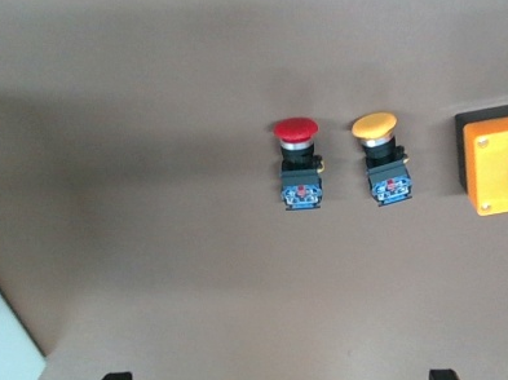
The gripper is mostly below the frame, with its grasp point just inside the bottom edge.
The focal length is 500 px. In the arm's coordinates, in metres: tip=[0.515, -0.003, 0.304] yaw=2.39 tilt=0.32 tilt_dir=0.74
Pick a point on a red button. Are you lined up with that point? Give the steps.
Red button: pixel (295, 129)
Going straight down, the gripper lands at: (307, 123)
Error right in the picture ~ -0.010 m
Error up in the picture ~ -0.004 m
Picture right, in the arm's axes = (cos(yaw), sin(yaw)) = (cos(2.39), sin(2.39)) = (-0.731, 0.683)
Picture up, in the arm's axes = (-sin(yaw), cos(yaw)) = (-0.683, -0.731)
Move = error right * picture right + error up * picture up = -0.010 * (-0.731, 0.683) + (-0.004) * (-0.683, -0.731) = (0.010, -0.004) m
New position = tip + move = (0.515, -0.003) + (0.010, -0.004) = (0.525, -0.007) m
Distance to move = sqrt(0.010**2 + (-0.004)**2) = 0.011 m
Lined up (within 0.02 m)? 0.011 < 0.02, so yes
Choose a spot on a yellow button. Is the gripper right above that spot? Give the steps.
Yellow button: pixel (372, 124)
Going straight down, the gripper lands at: (307, 123)
Error right in the picture ~ 0.054 m
Error up in the picture ~ 0.000 m
Picture right, in the arm's axes = (cos(yaw), sin(yaw)) = (cos(2.39), sin(2.39)) = (-0.731, 0.683)
Picture up, in the arm's axes = (-sin(yaw), cos(yaw)) = (-0.683, -0.731)
Move = error right * picture right + error up * picture up = 0.054 * (-0.731, 0.683) + 0.000 * (-0.683, -0.731) = (-0.039, 0.037) m
New position = tip + move = (0.515, -0.003) + (-0.039, 0.037) = (0.476, 0.034) m
Distance to move = sqrt((-0.039)**2 + 0.037**2) = 0.054 m
Lined up (within 0.02 m)? 0.054 >= 0.02, so no
